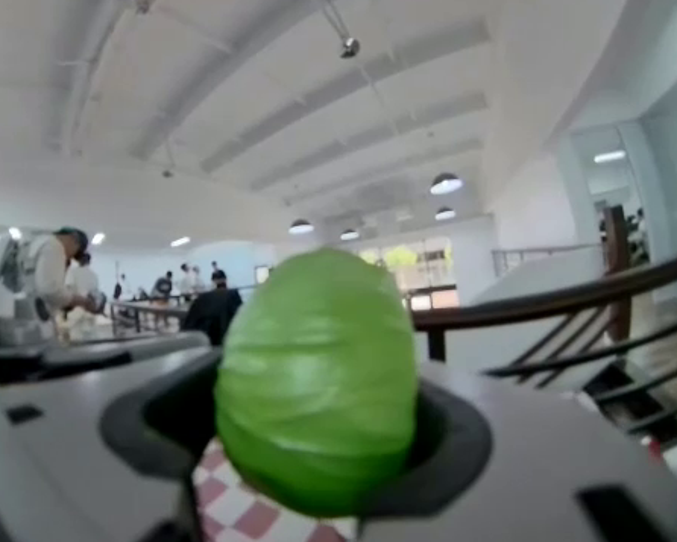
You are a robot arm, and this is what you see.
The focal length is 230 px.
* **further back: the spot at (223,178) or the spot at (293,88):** spot at (223,178)
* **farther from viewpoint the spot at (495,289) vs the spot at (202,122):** spot at (202,122)
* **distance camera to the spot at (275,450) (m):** 0.07
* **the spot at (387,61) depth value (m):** 2.28
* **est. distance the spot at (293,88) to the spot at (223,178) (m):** 2.71
